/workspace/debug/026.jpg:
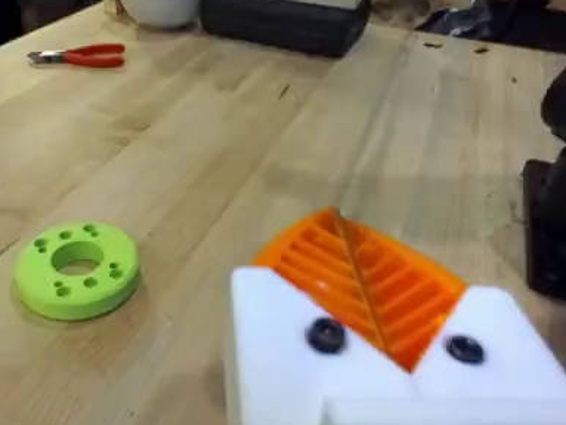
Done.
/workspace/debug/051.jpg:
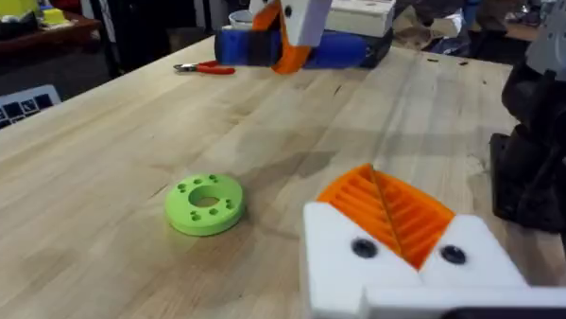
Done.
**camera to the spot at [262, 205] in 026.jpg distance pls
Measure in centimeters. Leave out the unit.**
49.1

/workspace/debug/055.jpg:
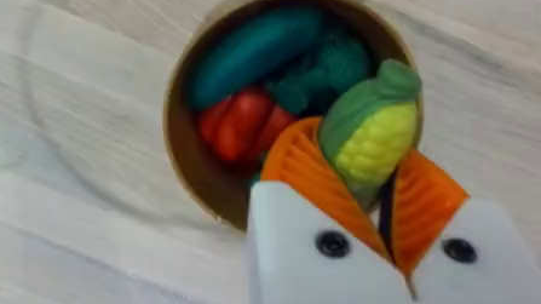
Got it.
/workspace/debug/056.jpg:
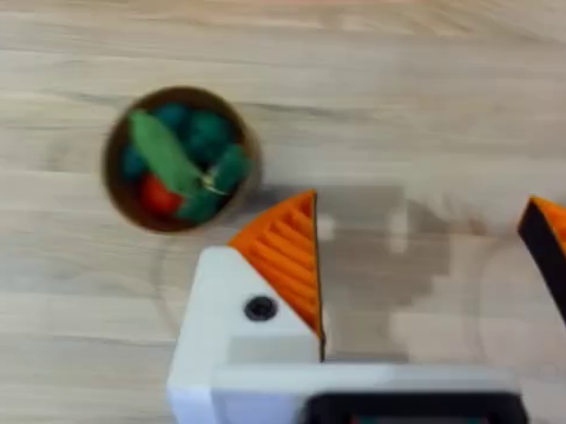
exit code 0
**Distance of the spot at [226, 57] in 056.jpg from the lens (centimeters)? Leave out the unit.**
54.1

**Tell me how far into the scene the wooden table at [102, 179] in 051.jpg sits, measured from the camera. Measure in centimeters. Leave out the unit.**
44.6

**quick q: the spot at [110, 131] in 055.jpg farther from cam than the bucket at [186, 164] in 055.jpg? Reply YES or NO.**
YES

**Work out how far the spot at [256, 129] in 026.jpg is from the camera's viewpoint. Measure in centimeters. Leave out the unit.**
60.5

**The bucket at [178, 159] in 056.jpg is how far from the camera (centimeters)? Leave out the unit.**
43.7

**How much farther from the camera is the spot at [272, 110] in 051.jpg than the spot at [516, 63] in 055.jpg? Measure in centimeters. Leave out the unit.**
26.6

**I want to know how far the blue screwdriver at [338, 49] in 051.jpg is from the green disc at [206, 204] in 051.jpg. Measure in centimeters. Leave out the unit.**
23.4

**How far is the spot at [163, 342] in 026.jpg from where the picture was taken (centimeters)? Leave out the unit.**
35.2

